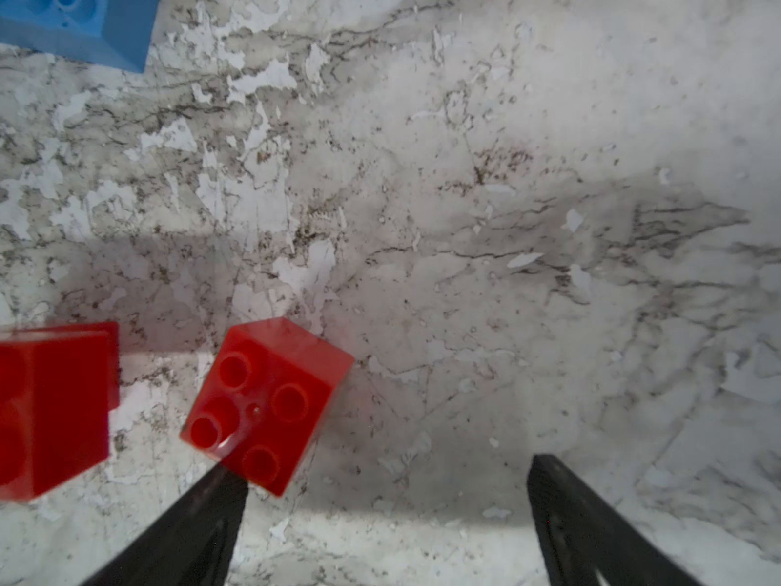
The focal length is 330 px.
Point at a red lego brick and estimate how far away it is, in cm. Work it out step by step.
Position in the image: (277, 373)
Edges: (210, 369), (317, 426)
Span in the image = √((317 − 210)² + (426 − 369)²) = 121 px
True span ≈ 3.0 cm
Depth = focal length × true span ÷ span in the image = 330 × 3.0 ÷ 121 = 8.2 cm
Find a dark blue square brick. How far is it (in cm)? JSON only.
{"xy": [98, 31], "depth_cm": 10.9}
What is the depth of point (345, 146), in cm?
12.3
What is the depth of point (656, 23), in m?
0.118
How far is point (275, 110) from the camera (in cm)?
12.5
